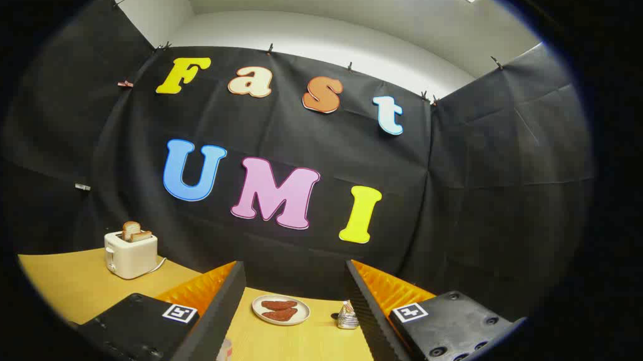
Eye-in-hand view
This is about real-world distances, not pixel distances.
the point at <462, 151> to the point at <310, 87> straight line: 87.4 centimetres
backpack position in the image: Not in view
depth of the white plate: 55.3 centimetres
